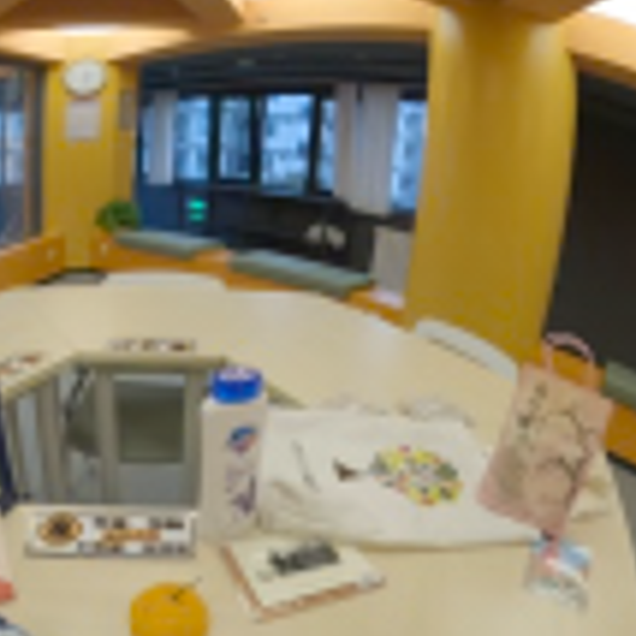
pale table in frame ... yes
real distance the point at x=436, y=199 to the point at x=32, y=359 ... 98.0 inches
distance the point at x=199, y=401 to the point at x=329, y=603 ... 30.0 inches
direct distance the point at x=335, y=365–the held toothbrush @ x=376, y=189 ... no held toothbrush in this image
